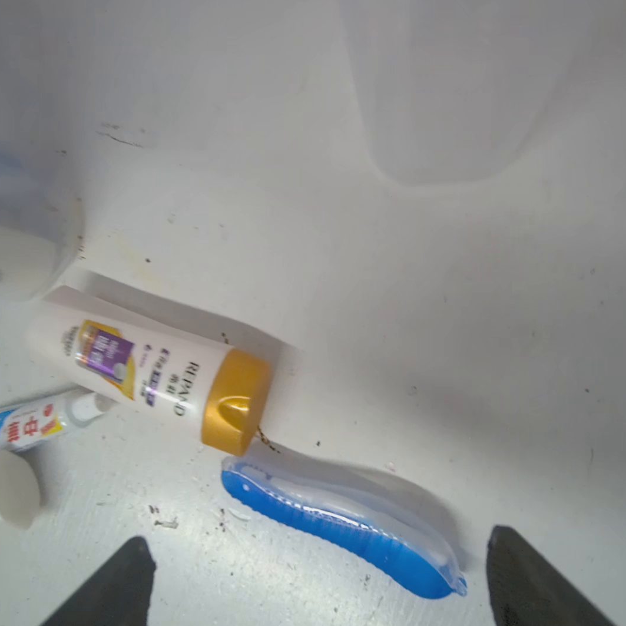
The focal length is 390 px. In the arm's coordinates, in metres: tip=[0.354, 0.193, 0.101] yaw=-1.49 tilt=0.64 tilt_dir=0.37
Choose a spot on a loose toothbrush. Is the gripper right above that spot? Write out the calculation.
Loose toothbrush: at (343, 524)
Where the gripper would land: (338, 482)
Gap right in the picture ≈ 0.003 m
Gap up in the picture ≈ -0.013 m
Picture right, in the arm's axes = (cos(yaw), sin(yaw)) = (cos(-1.49), sin(-1.49)) = (0.081, -0.997)
Picture up, in the arm's axes = (-sin(yaw), cos(yaw)) = (0.997, 0.081)
Move = gap right · picture right + gap up · picture up = 0.003 · (0.081, -0.997) + (-0.013) · (0.997, 0.081) = (-0.013, -0.004) m
Target = tip + move = (0.354, 0.193) + (-0.013, -0.004) = (0.341, 0.189) m
Distance to move = √((-0.013)² + (-0.004)²) = 0.014 m
Lined up (within 0.02 m)? 0.014 < 0.02, so yes
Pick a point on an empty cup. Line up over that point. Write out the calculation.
Empty cup: at (439, 143)
Where the gripper would land: (338, 482)
Gap right in the picture ≈ 0.049 m
Gap up in the picture ≈ 0.142 m
Picture right, in the arm's axes = (cos(yaw), sin(yaw)) = (cos(-1.49), sin(-1.49)) = (0.081, -0.997)
Picture up, in the arm's axes = (-sin(yaw), cos(yaw)) = (0.997, 0.081)
Move = gap right · picture right + gap up · picture up = 0.049 · (0.081, -0.997) + 0.142 · (0.997, 0.081) = (0.146, -0.037) m
Target = tip + move = (0.354, 0.193) + (0.146, -0.037) = (0.500, 0.156) m
Distance to move = √(0.146² + (-0.037)²) = 0.151 m
Already lined up (within 0.02 m)? 0.151 ≥ 0.02, so no
